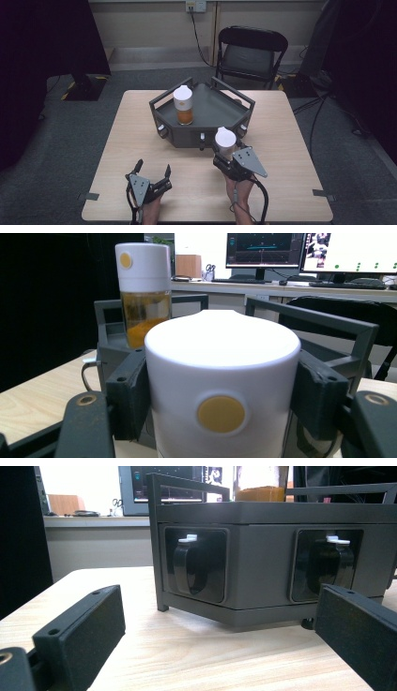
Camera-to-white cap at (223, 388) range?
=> Its depth is about 6.0 cm.
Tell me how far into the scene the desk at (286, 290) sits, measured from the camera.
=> Approximately 144.6 cm.
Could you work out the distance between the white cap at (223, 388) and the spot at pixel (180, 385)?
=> Close to 1.4 cm.
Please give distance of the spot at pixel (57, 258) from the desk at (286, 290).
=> 153.3 cm
